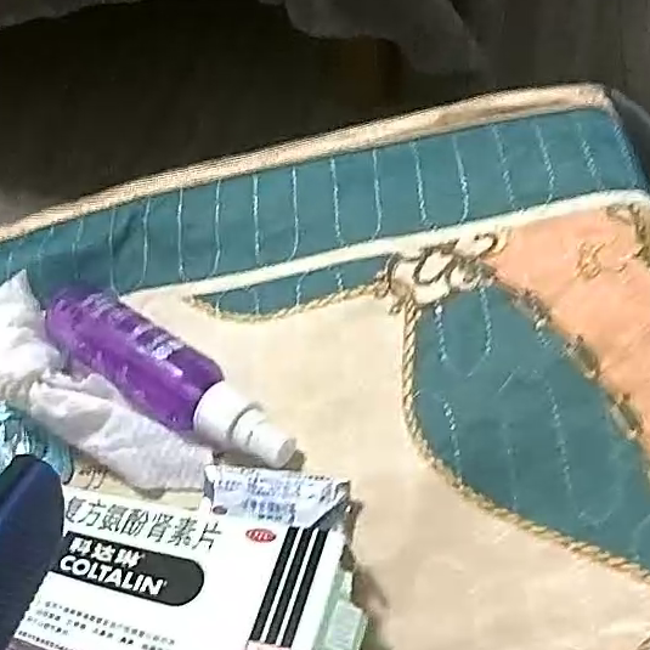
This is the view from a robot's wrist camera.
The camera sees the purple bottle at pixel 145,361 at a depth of 11 inches.
